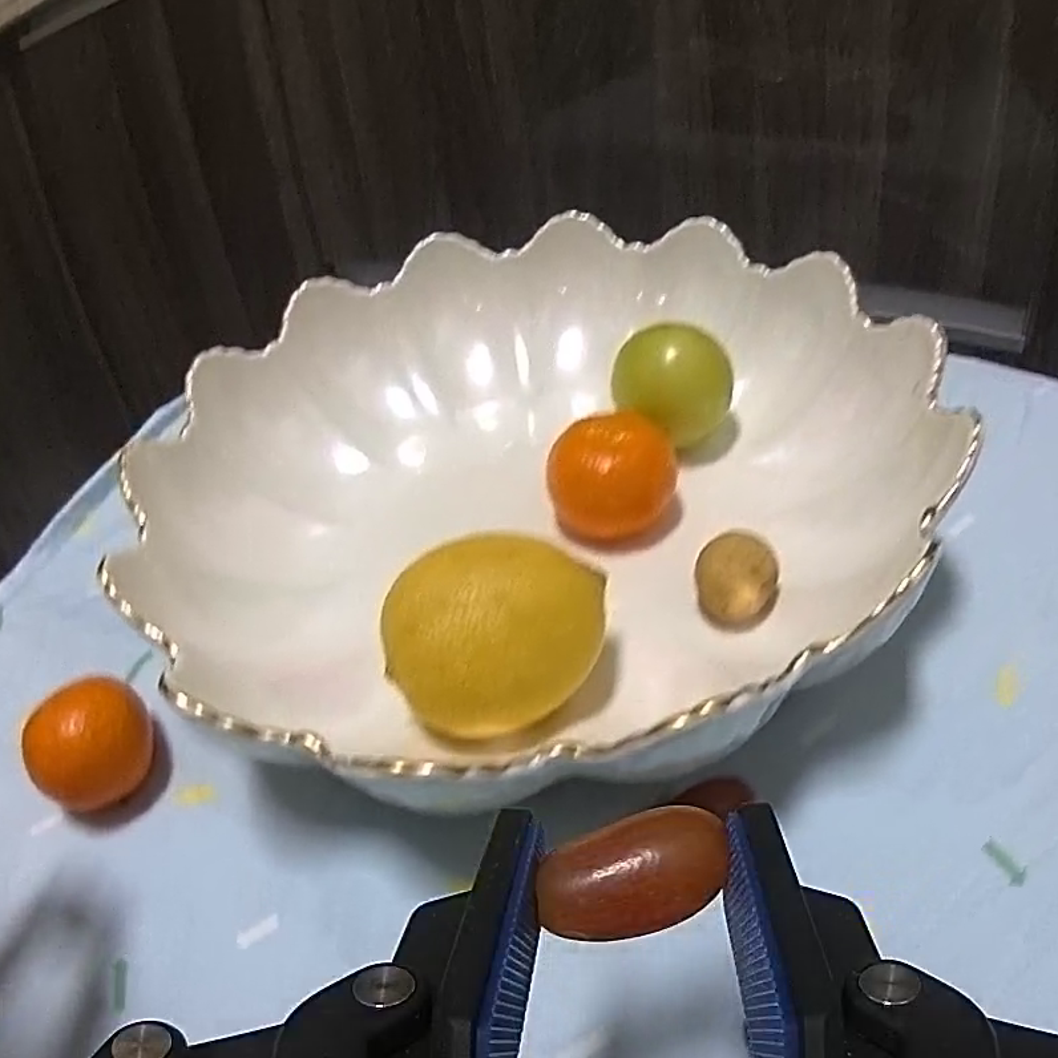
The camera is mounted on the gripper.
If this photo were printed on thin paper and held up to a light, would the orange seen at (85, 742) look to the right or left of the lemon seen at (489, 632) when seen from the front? left
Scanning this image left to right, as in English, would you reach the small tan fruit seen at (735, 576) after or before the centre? after
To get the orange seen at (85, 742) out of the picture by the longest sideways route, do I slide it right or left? right
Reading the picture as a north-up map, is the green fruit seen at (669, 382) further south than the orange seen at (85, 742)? no
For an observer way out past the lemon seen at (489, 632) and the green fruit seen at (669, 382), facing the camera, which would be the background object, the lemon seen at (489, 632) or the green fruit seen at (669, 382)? the lemon
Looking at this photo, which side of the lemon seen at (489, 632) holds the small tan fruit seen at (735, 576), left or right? right
